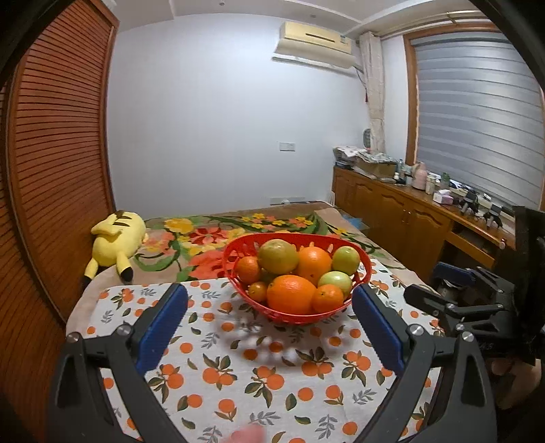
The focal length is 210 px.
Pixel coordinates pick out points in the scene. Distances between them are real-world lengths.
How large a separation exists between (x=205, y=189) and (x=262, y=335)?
6.500 ft

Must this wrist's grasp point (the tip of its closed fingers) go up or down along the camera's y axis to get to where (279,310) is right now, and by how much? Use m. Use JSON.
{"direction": "down", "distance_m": 0.090}

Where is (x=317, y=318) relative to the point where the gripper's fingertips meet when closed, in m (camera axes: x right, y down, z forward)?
(0.061, 0.084, 0.117)

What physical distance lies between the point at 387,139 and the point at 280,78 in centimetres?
131.6

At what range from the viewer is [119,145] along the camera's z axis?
1607 mm

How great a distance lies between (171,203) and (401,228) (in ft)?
7.212

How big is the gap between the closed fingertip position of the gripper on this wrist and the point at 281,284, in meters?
0.184

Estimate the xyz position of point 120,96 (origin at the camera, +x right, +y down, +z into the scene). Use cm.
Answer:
(-151.0, -130.9, 138.0)

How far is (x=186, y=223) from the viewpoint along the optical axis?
1306 mm

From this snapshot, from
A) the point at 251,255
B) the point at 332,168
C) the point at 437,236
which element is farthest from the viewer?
the point at 332,168

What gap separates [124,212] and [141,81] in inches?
58.77

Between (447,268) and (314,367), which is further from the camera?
(314,367)

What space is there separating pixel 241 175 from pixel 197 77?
115.1 centimetres

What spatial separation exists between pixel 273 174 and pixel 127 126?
166.3cm

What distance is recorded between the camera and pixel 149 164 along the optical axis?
70.72 inches

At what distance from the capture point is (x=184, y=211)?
2115 millimetres

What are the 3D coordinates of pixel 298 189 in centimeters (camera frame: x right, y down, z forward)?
(31.3, -42.7, 236.7)

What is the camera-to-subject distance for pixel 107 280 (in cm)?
62.6

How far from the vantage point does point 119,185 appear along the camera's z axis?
5.811 ft

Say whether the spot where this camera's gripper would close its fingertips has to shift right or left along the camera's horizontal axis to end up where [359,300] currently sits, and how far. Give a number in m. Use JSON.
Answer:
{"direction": "right", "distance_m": 0.049}

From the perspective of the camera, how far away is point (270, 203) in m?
2.351

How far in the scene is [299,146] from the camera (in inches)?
84.68

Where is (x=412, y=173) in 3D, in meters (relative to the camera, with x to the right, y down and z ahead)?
(1.274, -0.480, 1.530)

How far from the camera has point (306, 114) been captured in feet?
6.590

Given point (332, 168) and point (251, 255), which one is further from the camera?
point (332, 168)

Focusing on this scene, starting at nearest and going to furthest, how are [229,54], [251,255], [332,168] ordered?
[251,255], [229,54], [332,168]

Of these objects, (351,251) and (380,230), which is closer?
(351,251)
